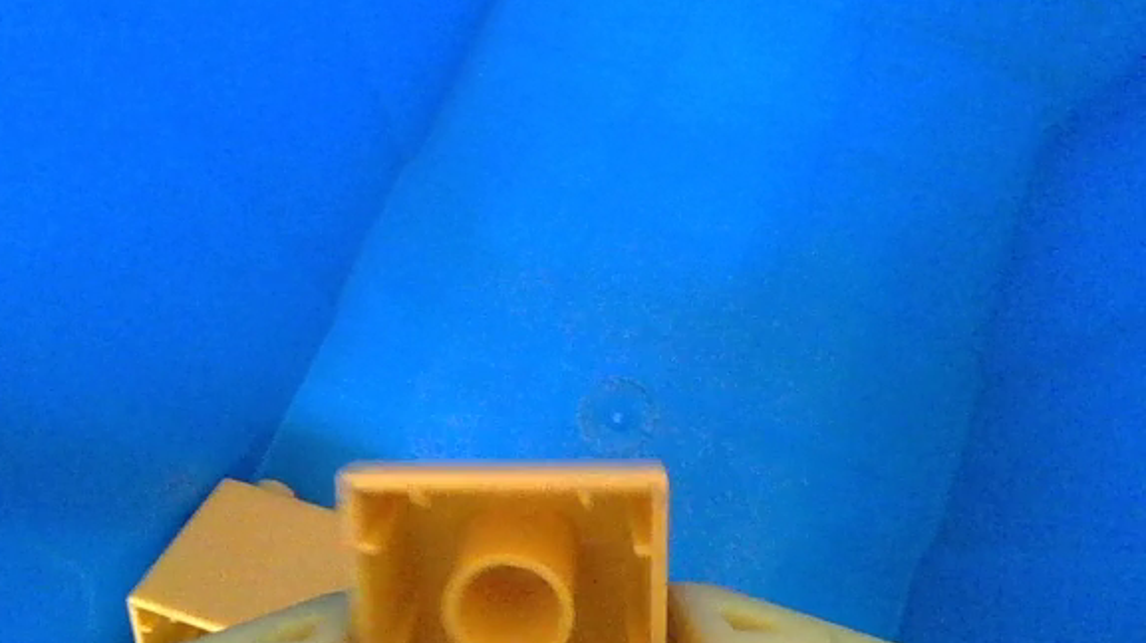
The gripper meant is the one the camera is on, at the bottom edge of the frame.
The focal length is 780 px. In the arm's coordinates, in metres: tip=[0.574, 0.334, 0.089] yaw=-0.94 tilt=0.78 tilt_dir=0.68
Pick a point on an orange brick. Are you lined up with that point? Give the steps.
Orange brick: at (505, 550)
Where the gripper would land if it went straight down: (521, 625)
Gap right in the picture ≈ 0.000 m
Gap up in the picture ≈ 0.008 m
Picture right, in the arm's axes = (cos(yaw), sin(yaw)) = (cos(-0.94), sin(-0.94)) = (0.590, -0.808)
Picture up, in the arm's axes = (-sin(yaw), cos(yaw)) = (0.808, 0.590)
Move = gap right × picture right + gap up × picture up = 0.000 × (0.590, -0.808) + 0.008 × (0.808, 0.590) = (0.006, 0.005) m
Target = tip + move = (0.574, 0.334) + (0.006, 0.005) = (0.580, 0.339) m
Distance to move = √(0.006² + 0.005²) = 0.008 m
Lined up (within 0.02 m)? 0.008 < 0.02, so yes
